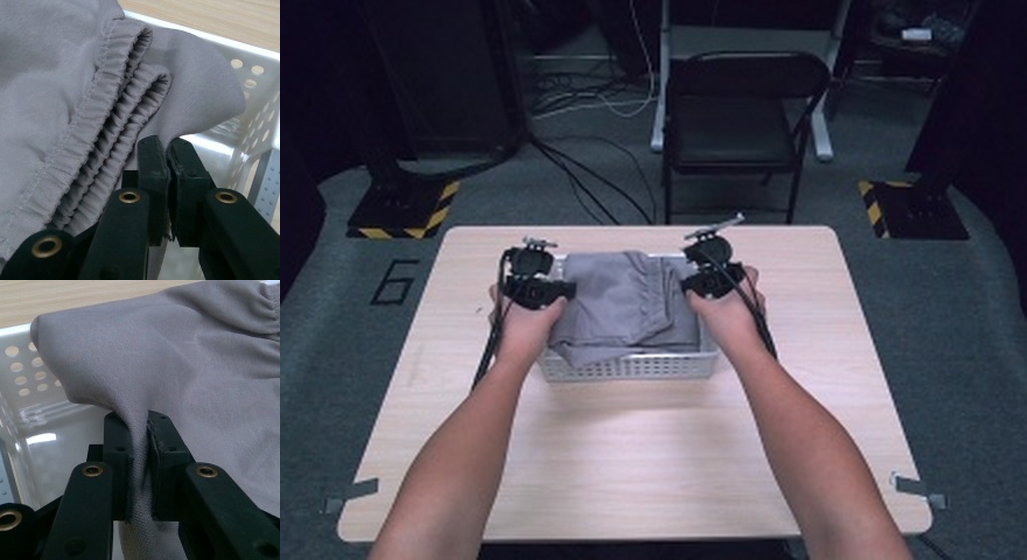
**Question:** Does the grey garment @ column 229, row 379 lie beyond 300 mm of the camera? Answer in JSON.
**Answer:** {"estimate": false}

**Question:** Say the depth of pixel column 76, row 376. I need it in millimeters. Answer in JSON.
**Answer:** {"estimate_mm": 106}

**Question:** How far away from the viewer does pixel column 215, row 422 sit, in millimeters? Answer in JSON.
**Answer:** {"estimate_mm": 154}

